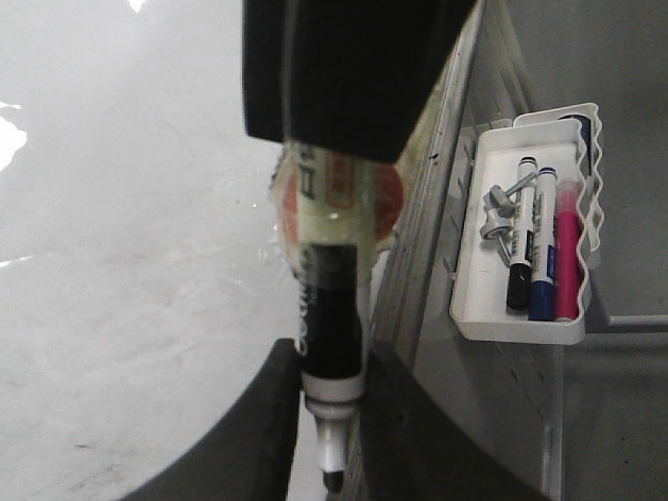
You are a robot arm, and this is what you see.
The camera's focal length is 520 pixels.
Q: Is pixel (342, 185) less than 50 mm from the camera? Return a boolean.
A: False
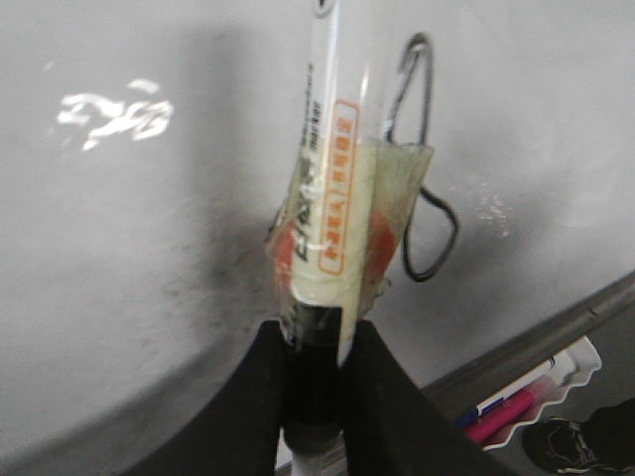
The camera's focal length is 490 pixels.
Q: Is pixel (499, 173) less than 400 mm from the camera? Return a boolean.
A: True
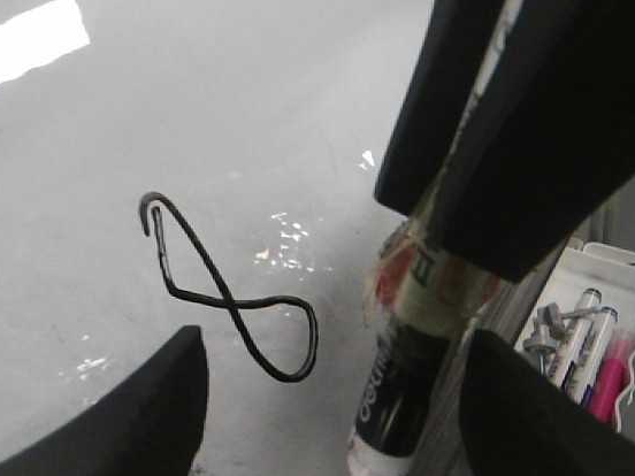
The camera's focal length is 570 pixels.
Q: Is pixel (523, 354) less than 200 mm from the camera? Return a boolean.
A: False
